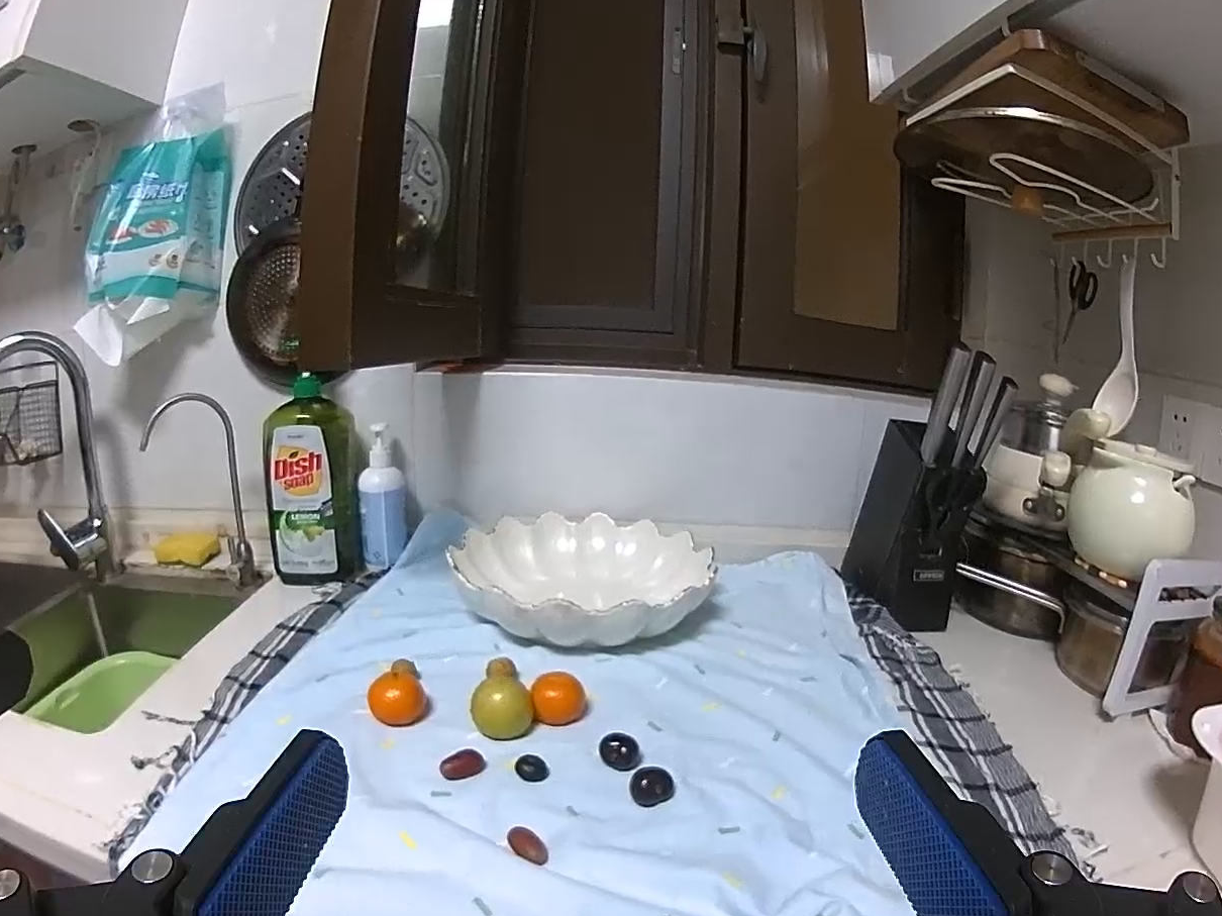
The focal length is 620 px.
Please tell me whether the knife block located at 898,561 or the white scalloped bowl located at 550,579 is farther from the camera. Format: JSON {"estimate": "white scalloped bowl"}
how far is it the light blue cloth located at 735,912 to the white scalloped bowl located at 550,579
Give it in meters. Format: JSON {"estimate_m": 0.498}
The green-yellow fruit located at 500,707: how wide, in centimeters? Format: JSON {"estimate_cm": 4.7}
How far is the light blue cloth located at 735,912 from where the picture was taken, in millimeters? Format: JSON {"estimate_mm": 291}
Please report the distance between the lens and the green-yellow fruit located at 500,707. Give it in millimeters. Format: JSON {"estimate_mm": 447}
